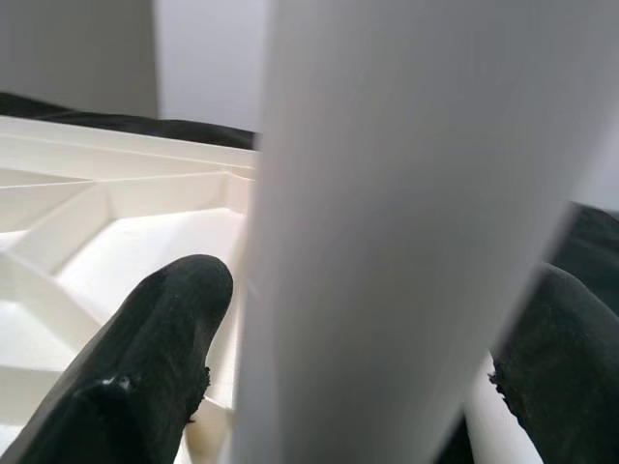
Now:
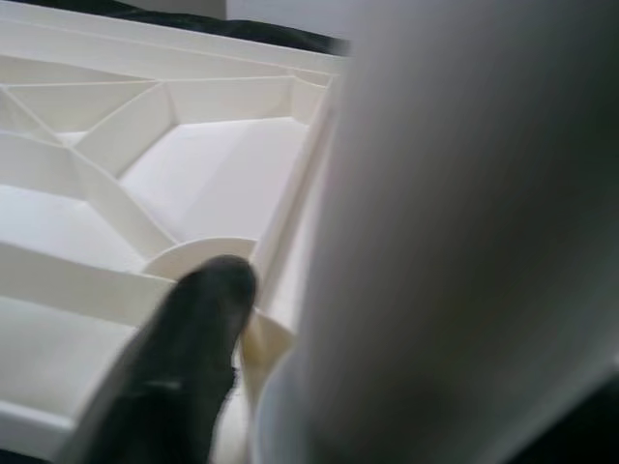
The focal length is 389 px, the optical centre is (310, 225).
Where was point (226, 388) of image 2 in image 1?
on the gripper
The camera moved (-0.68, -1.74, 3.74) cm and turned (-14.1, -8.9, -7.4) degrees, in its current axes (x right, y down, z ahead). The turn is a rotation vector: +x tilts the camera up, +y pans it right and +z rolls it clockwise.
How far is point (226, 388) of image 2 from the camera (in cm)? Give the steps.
Same point in image 1: it moves with the camera, so can't triangulate
Estimated depth ≈ 6.8 cm
